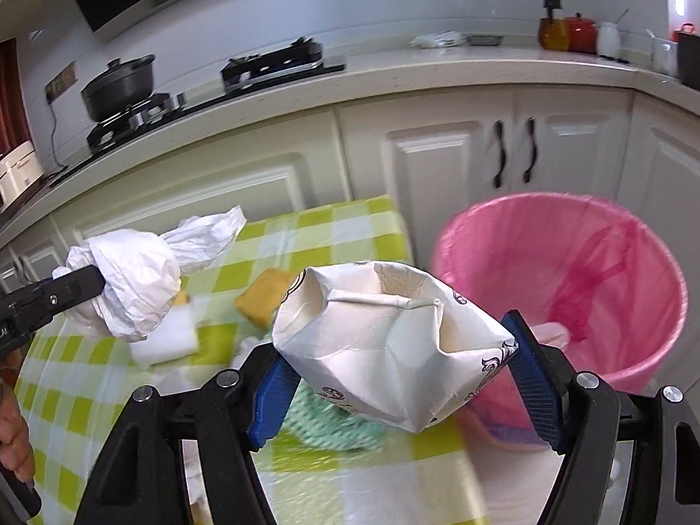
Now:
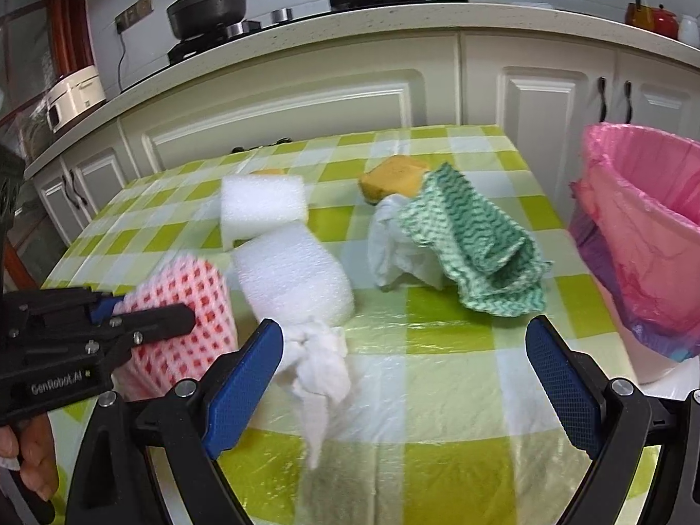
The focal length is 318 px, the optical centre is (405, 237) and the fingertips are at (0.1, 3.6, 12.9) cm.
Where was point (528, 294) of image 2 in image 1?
[364, 426]
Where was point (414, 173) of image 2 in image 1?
[280, 292]
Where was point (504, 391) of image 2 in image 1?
[345, 505]
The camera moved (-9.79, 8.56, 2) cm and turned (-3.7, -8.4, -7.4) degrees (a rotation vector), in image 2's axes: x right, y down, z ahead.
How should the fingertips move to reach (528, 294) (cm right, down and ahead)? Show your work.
Match in image 1: (364, 426)
Lens distortion: too large to triangulate
Depth ≈ 19.8 cm
Right of the camera ≈ 8.2 cm
Down from the camera ≈ 3.8 cm
Offset = (right, down, depth) − fingertips = (8.2, 3.8, 19.8) − (0.1, 3.6, 12.9) = (8.1, 0.2, 6.9) cm
Between the fingers? no
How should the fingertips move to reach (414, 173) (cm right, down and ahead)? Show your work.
Match in image 1: (280, 292)
Lens distortion: too large to triangulate
Depth ≈ 30.6 cm
Right of the camera = (x − centre x) × depth ÷ focal length = (414 − 405) × 30.6 ÷ 318 = 0.9 cm
Down from the camera = (y − centre y) × depth ÷ focal length = (173 − 237) × 30.6 ÷ 318 = -6.2 cm
Offset = (right, down, depth) − fingertips = (0.9, -6.2, 30.6) − (0.1, 3.6, 12.9) = (0.8, -9.8, 17.7) cm
Between the fingers? no
